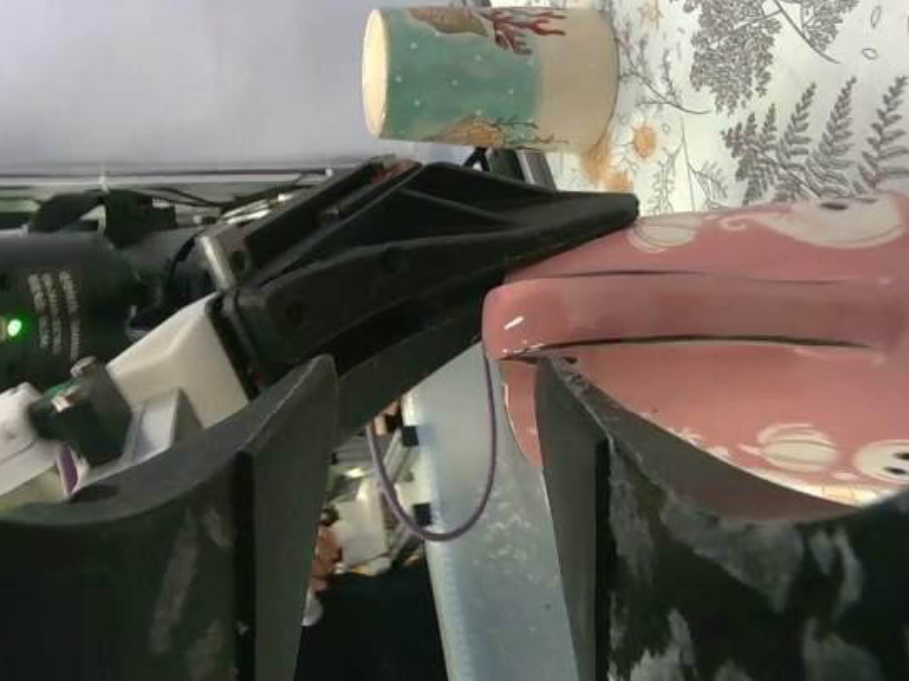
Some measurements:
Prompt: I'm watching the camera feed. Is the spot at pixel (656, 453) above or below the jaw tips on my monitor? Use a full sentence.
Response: In the frame, the spot at pixel (656, 453) is below the jaw tips.

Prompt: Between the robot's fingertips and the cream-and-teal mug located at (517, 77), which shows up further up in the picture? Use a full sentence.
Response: The cream-and-teal mug located at (517, 77) is further up in the picture.

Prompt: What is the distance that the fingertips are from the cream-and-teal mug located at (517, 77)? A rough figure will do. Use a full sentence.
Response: The gap from the gripper tips to the cream-and-teal mug located at (517, 77) is around 27 centimeters.

